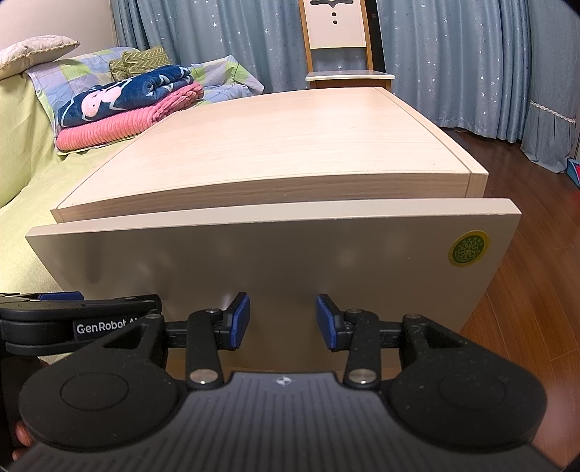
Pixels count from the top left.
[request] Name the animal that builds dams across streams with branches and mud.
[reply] The beaver
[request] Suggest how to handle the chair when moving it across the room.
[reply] Lift it, don't drag it.
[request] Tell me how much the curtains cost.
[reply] I can't tell the price of the curtains from the photo.
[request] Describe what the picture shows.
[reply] A dark gripper is in front of a pale wooden surface in a room with a chair, grey-blue curtains, and folded bedding on a light green cover.
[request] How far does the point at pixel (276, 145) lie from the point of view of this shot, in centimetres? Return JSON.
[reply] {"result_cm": 22.0}
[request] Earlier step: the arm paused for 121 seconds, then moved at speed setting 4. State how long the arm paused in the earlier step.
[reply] 121 seconds
